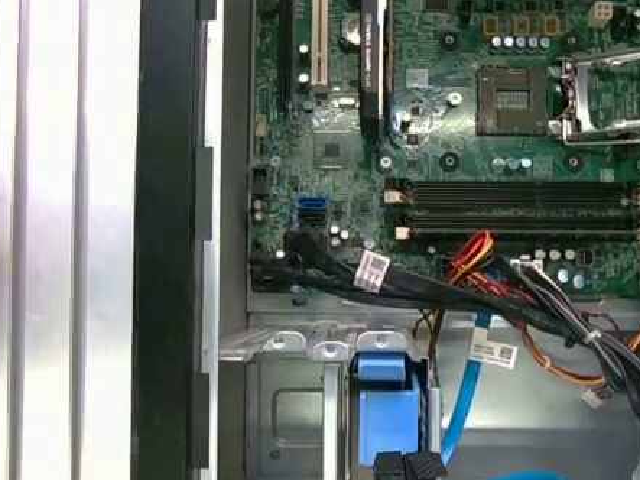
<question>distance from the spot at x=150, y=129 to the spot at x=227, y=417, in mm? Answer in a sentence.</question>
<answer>Measured in 3D, the distance from the spot at x=150, y=129 to the spot at x=227, y=417 is 175 mm.</answer>
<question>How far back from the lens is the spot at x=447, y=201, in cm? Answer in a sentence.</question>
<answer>Seen from the camera, the spot at x=447, y=201 lies at a depth of 33.4 cm.</answer>
